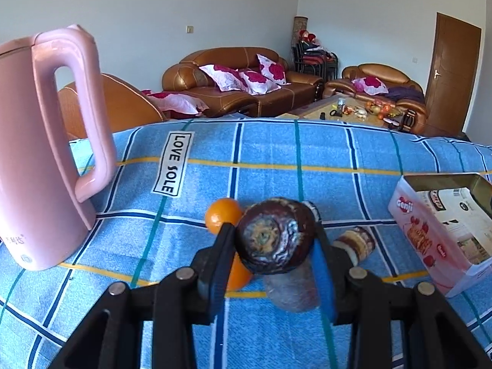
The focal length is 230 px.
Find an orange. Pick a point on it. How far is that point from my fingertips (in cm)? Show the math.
Where the fingertips would meet: pixel (270, 230), depth ≈ 13.1 cm
Orange: pixel (221, 211), depth ≈ 21.7 cm
Ahead = object depth − fingertip depth = 21.7 − 13.1 = 8.6 cm
Right of the fingertips ≈ -4.7 cm
Down from the fingertips ≈ 0.5 cm
Distance = √(ahead² + right² + down²) = √(8.6² + (-4.7)² + 0.5²) = 9.8 cm
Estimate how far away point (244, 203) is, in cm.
26.0
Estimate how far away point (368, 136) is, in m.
0.331
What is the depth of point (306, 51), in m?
3.604
